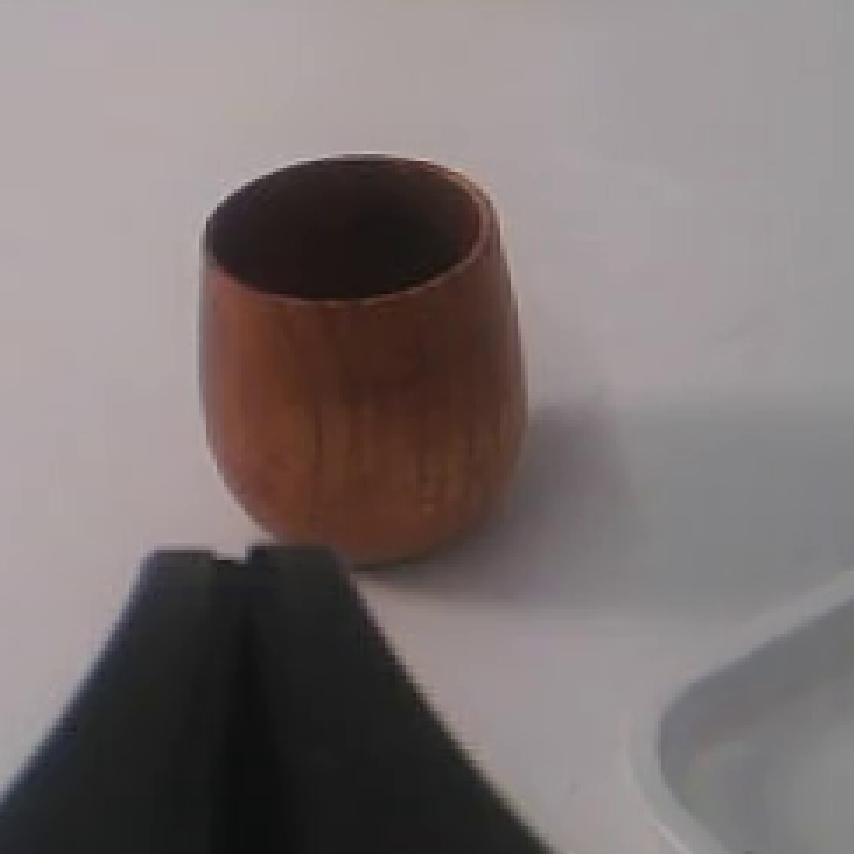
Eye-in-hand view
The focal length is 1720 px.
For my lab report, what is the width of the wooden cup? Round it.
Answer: Around 7cm across.
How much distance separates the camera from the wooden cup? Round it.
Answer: Depth: 36cm.
